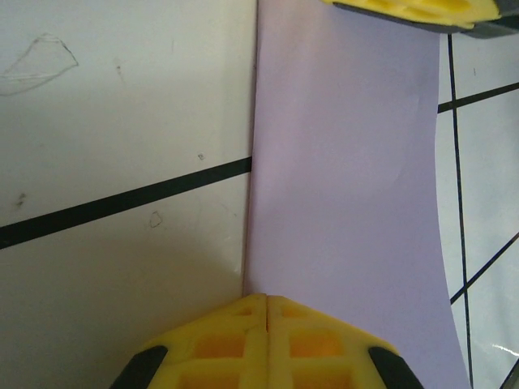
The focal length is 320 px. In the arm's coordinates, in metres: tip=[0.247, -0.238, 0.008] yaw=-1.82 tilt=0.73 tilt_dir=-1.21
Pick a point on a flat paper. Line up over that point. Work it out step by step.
Flat paper: pixel (349, 162)
Going straight down, the gripper lands at: (259, 310)
Error right in the image ≈ 0.039 m
Error up in the image ≈ 0.045 m
Image right, in the arm's axes = (cos(yaw), sin(yaw)) = (cos(-1.82), sin(-1.82)) = (-0.247, -0.969)
Image up, in the arm's axes = (-sin(yaw), cos(yaw)) = (0.969, -0.247)
Move = error right * image right + error up * image up = 0.039 * (-0.247, -0.969) + 0.045 * (0.969, -0.247) = (0.034, -0.049) m
New position = tip + move = (0.247, -0.238) + (0.034, -0.049) = (0.281, -0.287) m
Distance to move = sqrt(0.034^2 + (-0.049)^2) = 0.060 m
Lined up before moving (within 0.02 m)? 0.060 >= 0.02, so no
